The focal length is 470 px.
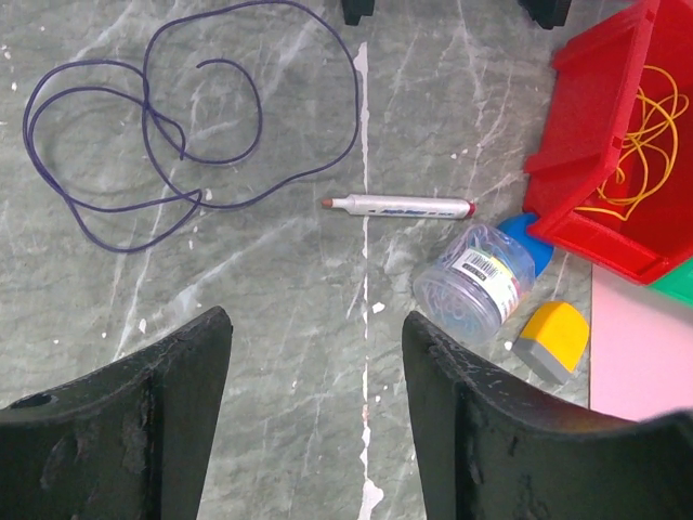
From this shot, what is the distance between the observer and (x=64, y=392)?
80 mm

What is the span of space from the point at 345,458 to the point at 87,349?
169mm

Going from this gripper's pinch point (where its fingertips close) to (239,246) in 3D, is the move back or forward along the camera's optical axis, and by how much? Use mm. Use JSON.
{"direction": "forward", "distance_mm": 129}

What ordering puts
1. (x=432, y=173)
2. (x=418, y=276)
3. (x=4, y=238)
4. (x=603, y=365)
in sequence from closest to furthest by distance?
1. (x=4, y=238)
2. (x=418, y=276)
3. (x=432, y=173)
4. (x=603, y=365)

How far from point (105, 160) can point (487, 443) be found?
25.1 cm

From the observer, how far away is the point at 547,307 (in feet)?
1.158

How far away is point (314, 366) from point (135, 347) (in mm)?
106

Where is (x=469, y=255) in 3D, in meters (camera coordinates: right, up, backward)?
(0.074, 0.003, -0.285)

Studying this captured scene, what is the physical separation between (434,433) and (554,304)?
0.929 ft

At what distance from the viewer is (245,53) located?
28.1 centimetres

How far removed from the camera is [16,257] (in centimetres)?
23.4

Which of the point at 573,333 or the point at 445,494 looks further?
the point at 573,333

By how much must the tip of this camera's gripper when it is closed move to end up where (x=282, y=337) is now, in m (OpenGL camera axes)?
(-0.030, -0.029, -0.137)

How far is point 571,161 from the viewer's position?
1.017 feet

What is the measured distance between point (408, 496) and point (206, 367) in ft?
0.823

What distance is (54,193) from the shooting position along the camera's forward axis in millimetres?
241

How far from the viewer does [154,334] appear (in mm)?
258

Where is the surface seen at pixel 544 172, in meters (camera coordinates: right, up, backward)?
(0.142, 0.063, -0.340)

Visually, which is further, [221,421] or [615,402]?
[615,402]

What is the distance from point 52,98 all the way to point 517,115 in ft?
1.009

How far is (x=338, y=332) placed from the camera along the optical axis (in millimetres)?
300

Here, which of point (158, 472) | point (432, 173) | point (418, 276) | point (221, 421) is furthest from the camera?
point (432, 173)

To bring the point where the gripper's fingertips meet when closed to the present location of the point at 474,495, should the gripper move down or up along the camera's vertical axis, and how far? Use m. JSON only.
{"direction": "down", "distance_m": 0.019}

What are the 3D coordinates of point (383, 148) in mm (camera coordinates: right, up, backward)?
(25, 74, -315)

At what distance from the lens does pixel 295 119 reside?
0.959 feet

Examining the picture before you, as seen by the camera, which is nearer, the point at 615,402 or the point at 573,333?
the point at 573,333

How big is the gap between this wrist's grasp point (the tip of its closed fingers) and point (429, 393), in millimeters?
53
